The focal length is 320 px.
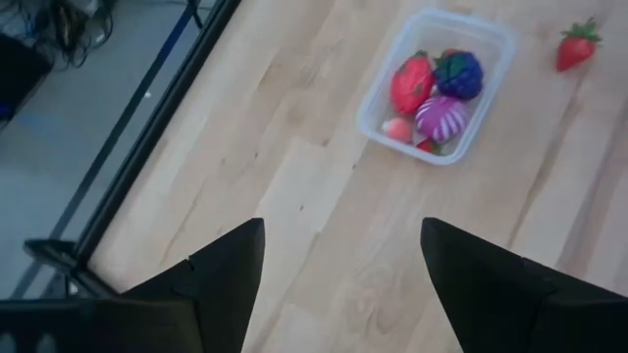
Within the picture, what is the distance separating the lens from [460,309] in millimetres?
83

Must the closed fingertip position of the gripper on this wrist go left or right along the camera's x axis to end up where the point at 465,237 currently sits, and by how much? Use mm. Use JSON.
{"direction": "right", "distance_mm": 31}

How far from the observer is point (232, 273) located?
75mm

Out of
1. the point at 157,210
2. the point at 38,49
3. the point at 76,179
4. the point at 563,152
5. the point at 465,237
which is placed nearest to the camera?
the point at 465,237

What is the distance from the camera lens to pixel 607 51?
35.4 cm

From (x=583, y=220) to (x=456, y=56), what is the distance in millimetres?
213

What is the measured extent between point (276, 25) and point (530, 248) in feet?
1.464

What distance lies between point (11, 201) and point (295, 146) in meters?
2.204

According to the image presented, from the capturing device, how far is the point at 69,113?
185.4cm

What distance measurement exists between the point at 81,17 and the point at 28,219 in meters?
1.255

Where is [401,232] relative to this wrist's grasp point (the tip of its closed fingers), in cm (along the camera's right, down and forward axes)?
(8.8, 4.2, 25.5)

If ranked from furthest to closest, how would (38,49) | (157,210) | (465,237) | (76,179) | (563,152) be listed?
(38,49)
(76,179)
(157,210)
(563,152)
(465,237)

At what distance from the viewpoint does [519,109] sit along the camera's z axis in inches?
14.31

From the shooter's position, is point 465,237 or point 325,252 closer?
point 465,237

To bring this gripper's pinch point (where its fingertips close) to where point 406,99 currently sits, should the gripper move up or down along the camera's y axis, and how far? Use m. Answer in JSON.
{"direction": "up", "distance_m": 0.109}

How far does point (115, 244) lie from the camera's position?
1.521 feet

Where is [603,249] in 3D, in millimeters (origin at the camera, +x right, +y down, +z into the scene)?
(284, 69, 311)

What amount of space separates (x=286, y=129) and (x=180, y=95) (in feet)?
0.623

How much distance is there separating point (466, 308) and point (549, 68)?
0.402 m

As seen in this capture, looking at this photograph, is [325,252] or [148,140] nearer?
[325,252]

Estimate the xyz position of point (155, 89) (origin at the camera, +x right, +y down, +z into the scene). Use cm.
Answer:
(-87.0, -48.5, 170.7)

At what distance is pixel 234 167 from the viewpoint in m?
0.442

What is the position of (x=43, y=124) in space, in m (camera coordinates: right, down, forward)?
(-1.643, -0.333, 1.892)

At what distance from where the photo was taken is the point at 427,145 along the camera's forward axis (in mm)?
359

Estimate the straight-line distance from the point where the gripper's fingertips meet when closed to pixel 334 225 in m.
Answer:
0.279

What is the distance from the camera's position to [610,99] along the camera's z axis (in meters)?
0.341

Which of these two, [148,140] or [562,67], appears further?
[148,140]
